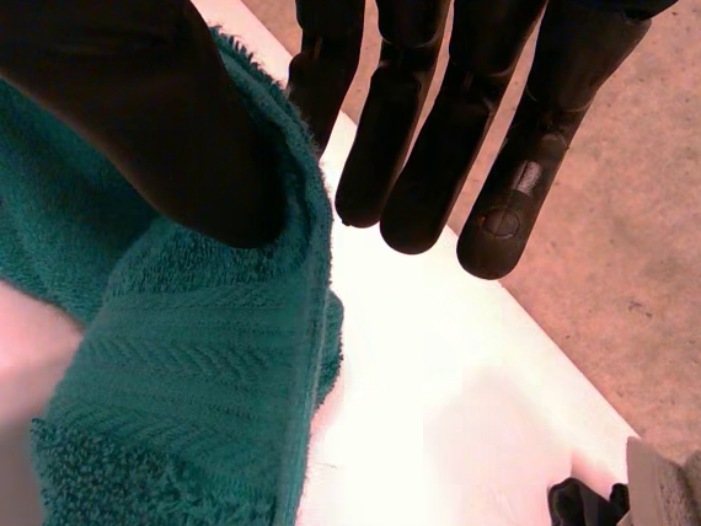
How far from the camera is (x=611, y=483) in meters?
0.466

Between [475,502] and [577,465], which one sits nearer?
[475,502]

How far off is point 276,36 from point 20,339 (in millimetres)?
673

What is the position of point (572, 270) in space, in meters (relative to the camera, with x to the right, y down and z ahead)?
(0.283, 0.010, 0.623)

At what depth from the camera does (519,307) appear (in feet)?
2.126

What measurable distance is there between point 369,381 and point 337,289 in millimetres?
78

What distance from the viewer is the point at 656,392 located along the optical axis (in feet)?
1.990

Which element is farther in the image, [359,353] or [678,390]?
[678,390]

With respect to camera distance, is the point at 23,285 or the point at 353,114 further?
the point at 353,114

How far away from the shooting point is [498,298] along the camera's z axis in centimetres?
61.4

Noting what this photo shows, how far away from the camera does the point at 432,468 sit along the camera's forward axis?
0.300 m

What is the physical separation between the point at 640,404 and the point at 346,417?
0.510m

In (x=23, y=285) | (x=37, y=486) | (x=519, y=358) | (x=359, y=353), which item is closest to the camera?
(x=37, y=486)

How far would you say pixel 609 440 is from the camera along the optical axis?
540mm

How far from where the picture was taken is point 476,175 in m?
0.648

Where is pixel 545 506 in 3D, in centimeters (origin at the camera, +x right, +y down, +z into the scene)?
(14.3, 17.9, 35.5)

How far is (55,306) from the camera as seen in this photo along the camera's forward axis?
20.3cm

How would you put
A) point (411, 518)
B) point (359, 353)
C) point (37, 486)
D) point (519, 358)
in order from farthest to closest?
point (519, 358), point (359, 353), point (411, 518), point (37, 486)

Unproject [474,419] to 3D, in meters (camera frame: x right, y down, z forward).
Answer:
(0.094, 0.120, 0.371)

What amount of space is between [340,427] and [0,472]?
0.161 meters

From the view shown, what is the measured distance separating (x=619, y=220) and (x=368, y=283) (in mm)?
367

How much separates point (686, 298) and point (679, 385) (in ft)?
0.361

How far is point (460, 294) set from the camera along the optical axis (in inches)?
20.74
